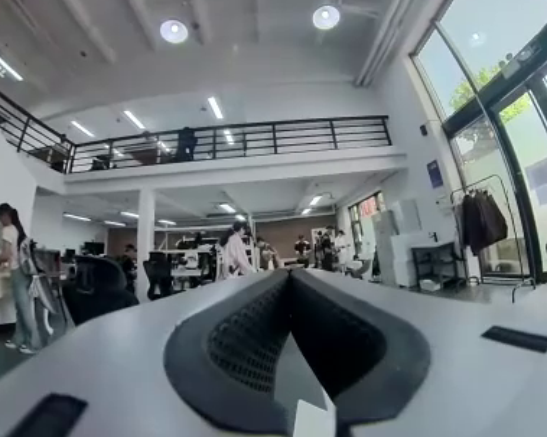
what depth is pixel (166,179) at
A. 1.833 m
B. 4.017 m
B

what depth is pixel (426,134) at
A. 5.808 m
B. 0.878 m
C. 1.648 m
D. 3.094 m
D

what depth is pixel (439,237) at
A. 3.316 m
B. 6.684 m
A

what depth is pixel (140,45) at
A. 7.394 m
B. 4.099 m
B

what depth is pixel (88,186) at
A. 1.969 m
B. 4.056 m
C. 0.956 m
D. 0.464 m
B

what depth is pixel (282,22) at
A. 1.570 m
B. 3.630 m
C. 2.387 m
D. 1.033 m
B

